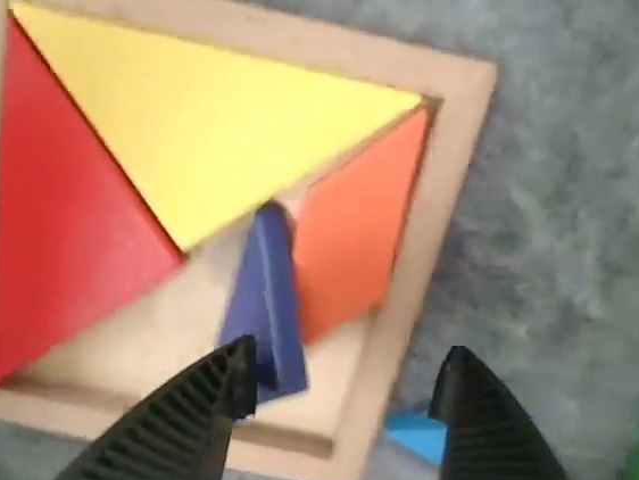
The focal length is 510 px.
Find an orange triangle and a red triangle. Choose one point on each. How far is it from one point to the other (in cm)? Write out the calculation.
Orange triangle: pixel (361, 239), depth: about 12.8 cm
Red triangle: pixel (54, 216), depth: about 12.9 cm
Gap across the image: about 7.7 cm
Depth gap = 12.9 - 12.8 = 0.1 cm
Total distance = sqrt(gap across the image^2 + depth gap^2) = sqrt(7.7^2 + 0.1^2) = 7.7 cm
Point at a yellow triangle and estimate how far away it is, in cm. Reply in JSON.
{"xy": [207, 137], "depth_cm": 12.4}
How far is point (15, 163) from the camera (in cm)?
12.6
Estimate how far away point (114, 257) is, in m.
0.132
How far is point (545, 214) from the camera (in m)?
0.132
